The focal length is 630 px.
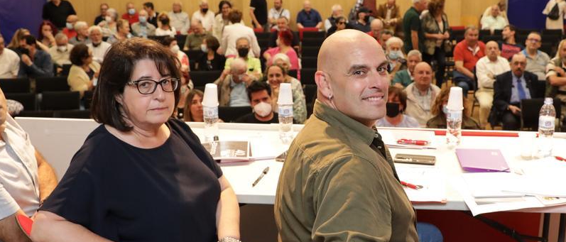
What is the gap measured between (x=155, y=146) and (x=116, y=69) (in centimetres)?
28

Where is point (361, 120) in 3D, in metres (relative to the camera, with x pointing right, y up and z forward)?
(0.24, 0.00, 1.90)

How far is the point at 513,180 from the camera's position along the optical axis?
8.56 ft

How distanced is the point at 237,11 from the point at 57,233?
7.73 meters

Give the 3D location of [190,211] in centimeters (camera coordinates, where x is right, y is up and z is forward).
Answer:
(-31, -30, 216)

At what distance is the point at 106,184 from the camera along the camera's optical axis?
6.61 feet

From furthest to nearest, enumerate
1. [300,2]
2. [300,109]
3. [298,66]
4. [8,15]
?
1. [300,2]
2. [8,15]
3. [298,66]
4. [300,109]

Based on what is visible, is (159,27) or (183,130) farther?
(159,27)

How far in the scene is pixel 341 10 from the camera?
47.0 feet

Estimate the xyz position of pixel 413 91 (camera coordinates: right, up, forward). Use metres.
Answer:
(1.28, 0.29, 6.11)

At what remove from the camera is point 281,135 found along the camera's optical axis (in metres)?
3.36

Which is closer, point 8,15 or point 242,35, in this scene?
point 242,35

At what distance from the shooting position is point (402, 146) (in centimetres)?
316

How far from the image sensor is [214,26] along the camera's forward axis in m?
13.6

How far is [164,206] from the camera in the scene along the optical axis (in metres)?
2.09

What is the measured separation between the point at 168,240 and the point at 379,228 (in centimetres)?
81

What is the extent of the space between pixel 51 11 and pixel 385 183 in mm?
12876

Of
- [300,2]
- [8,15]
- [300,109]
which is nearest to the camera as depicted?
[300,109]

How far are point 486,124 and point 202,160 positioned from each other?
18.2 feet

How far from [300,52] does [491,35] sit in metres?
3.54

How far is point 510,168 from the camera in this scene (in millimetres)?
2788

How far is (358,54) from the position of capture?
1.86 metres

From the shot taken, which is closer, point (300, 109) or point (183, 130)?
point (183, 130)
